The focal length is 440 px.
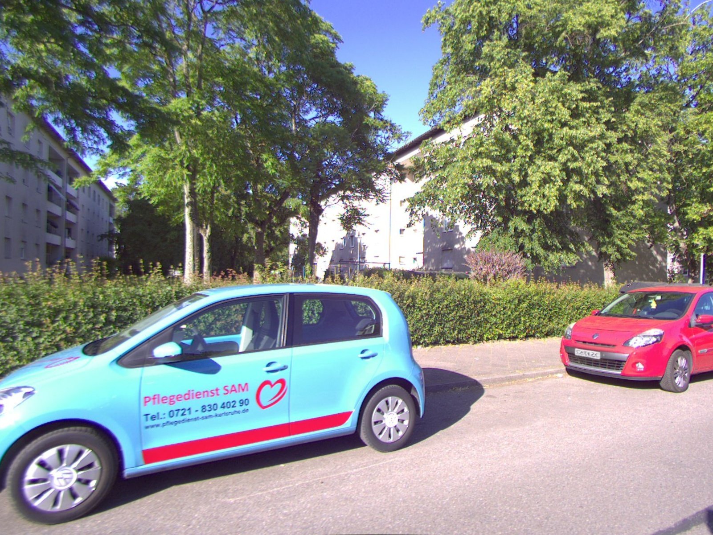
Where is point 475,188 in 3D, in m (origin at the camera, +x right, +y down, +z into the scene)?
(4.96, -3.13, 17.98)

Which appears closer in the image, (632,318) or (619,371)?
(619,371)

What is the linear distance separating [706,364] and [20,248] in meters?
42.6

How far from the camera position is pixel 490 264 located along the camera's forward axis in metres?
16.9

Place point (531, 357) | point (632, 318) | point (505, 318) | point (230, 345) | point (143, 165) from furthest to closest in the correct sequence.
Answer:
point (143, 165) → point (505, 318) → point (531, 357) → point (632, 318) → point (230, 345)

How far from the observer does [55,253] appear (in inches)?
1792

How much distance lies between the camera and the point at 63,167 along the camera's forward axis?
46.0 metres

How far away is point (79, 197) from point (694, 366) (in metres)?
60.4

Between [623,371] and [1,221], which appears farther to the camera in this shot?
[1,221]

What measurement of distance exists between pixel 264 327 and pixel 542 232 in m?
15.1

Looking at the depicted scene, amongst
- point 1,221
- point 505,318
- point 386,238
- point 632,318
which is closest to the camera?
point 632,318

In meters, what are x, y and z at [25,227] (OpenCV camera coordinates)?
(-25.58, -3.01, 35.54)

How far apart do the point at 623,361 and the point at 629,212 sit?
1629cm

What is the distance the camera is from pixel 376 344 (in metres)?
3.97

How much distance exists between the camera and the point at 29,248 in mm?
36496

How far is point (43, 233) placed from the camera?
40.0 meters

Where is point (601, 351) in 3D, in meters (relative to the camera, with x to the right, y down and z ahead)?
(3.68, 1.21, 6.38)

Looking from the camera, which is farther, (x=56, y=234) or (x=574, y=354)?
(x=56, y=234)

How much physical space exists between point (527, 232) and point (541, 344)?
9162 mm

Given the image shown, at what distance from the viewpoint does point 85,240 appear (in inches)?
2262

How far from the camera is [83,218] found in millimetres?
55064

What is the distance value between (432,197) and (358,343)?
1783cm

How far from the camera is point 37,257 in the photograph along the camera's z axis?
38.6 meters
